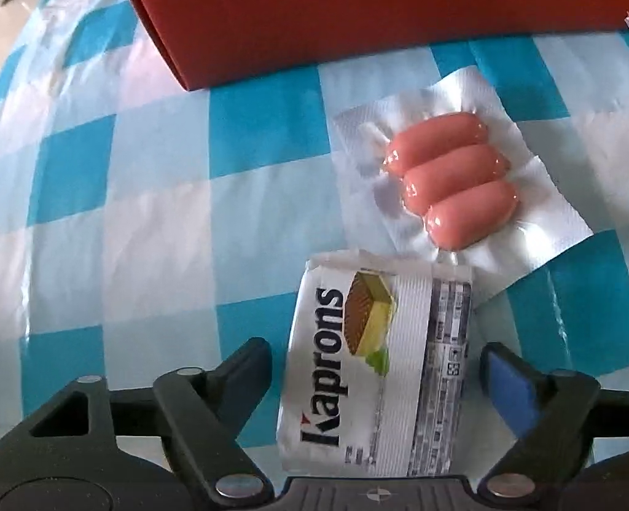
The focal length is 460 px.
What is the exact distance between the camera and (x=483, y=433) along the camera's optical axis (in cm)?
14.6

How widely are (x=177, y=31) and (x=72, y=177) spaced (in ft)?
0.310

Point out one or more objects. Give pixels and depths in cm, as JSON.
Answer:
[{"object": "blue-and-white checked cloth", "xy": [102, 197], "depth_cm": 20.6}]

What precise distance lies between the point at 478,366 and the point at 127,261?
0.150 m

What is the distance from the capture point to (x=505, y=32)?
0.631 ft

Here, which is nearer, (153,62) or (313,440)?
(313,440)

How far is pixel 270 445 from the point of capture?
15.4 centimetres

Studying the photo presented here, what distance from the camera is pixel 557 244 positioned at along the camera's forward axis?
0.497ft

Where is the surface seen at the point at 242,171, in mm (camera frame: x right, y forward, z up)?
(-32, 195, 36)

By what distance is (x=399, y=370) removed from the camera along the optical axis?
13.7cm

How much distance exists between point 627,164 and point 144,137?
22.7 cm

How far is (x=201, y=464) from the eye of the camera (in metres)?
0.068

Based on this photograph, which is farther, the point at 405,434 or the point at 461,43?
the point at 461,43

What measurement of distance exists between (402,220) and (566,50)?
0.128 meters

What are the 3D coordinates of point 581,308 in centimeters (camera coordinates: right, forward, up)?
(10.0, 15.2, -2.1)

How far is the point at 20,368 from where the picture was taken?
0.187 metres

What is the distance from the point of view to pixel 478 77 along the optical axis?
0.175 metres

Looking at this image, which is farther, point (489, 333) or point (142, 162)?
point (142, 162)
